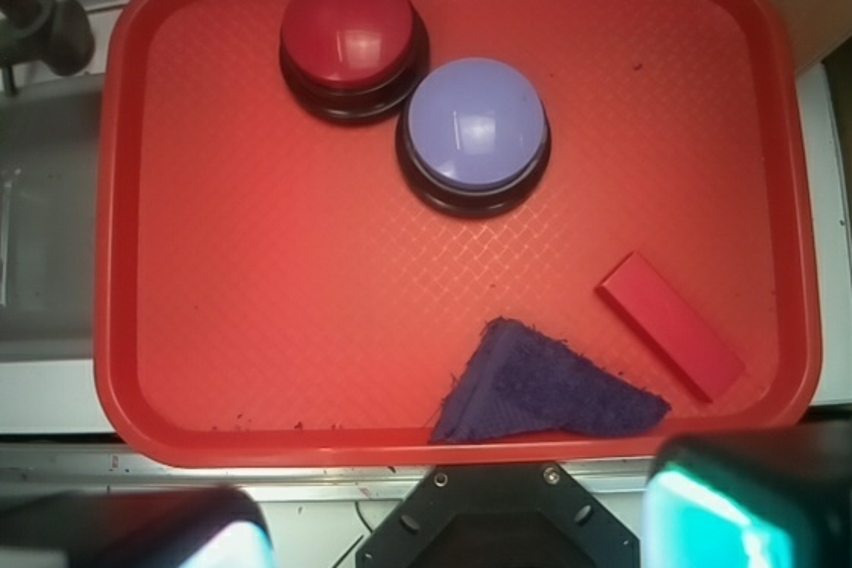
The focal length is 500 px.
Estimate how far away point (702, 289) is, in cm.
28.9
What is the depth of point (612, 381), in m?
0.274
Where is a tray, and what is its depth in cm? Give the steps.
Pixel: (272, 345)
Opposite edges: (99, 216), (810, 216)
Size in the image = 810 - 99 = 711 px
Physical size: about 41.4 cm
Distance = focal length * physical size / size in the image = 500 * 41.4 / 711 = 29.1 cm
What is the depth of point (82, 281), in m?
0.302
